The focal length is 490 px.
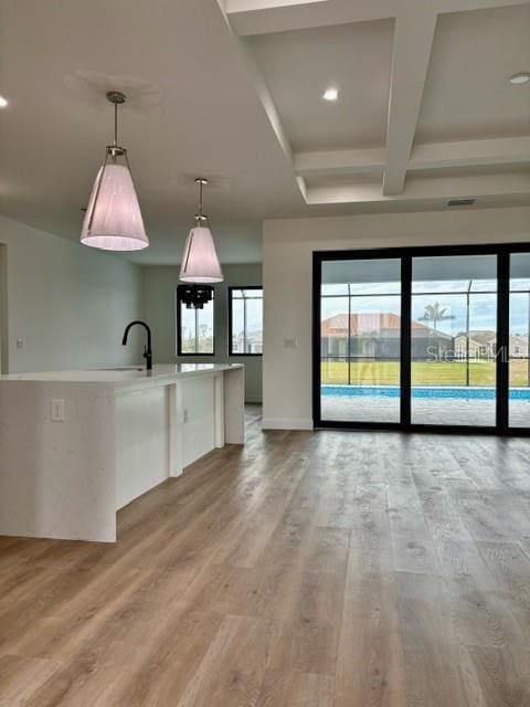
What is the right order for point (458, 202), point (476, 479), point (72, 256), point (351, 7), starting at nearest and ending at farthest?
point (351, 7) → point (476, 479) → point (458, 202) → point (72, 256)

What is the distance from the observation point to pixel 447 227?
6008mm

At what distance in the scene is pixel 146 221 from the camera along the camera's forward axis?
6434 mm

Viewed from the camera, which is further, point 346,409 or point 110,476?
point 346,409

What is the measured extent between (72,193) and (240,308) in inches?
193

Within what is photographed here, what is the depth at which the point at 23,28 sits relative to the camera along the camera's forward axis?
249 centimetres

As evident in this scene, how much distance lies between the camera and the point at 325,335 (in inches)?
253

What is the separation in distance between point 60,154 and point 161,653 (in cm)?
391

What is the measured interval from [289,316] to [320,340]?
51 cm

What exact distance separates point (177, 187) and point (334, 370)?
2.95m

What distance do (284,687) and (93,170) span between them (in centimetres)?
440

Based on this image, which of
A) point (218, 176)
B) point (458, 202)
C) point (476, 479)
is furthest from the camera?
point (458, 202)

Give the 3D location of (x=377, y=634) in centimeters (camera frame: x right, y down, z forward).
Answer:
(40, 100, 176)

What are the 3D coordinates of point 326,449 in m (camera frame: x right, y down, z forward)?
(0.63, 0.98, 5.07)

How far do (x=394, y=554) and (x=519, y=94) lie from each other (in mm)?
3310

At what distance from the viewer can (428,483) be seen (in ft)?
12.3

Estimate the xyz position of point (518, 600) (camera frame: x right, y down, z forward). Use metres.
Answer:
(1.03, 1.00, 2.01)

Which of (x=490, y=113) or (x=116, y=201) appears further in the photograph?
(x=490, y=113)

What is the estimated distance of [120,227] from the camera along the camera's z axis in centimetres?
278

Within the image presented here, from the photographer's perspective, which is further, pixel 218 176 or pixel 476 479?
pixel 218 176

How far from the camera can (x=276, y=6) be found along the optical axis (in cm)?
243

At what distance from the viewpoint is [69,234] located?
7109 millimetres

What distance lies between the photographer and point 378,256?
6.21 m
